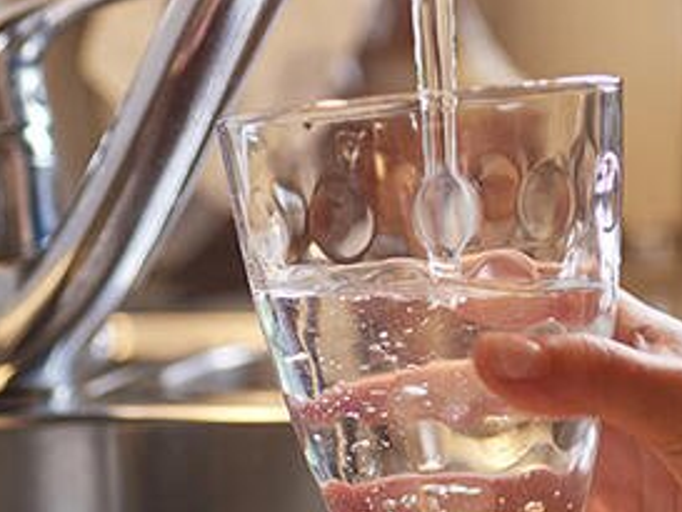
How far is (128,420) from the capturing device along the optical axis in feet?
2.00

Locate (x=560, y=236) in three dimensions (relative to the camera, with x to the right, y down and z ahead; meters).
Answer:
(0.05, 0.00, 0.38)

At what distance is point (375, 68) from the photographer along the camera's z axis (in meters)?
1.27

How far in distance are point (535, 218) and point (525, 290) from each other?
0.06 feet

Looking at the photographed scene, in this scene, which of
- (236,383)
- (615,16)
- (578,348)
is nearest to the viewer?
(578,348)

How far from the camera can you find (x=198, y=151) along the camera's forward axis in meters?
0.57

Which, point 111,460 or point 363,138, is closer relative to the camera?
point 363,138

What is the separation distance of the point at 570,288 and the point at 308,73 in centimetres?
72

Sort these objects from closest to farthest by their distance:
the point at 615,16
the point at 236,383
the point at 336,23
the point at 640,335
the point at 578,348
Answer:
the point at 578,348 → the point at 640,335 → the point at 236,383 → the point at 336,23 → the point at 615,16

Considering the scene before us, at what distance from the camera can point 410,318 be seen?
0.37 m

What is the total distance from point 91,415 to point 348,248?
0.79 feet

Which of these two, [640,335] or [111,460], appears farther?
[111,460]

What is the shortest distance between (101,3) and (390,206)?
254mm

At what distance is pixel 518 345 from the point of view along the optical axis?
34 centimetres

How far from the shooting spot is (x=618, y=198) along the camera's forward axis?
403mm

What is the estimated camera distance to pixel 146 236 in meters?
0.59

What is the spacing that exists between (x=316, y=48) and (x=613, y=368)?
2.49ft

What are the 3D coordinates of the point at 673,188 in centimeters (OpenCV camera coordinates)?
(28, -6, 148)

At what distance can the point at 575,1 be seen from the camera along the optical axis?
4.96ft

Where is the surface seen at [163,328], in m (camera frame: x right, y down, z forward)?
(-0.09, 0.04, 0.88)

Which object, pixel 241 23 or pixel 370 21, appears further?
pixel 370 21

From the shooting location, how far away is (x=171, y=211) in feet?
1.95
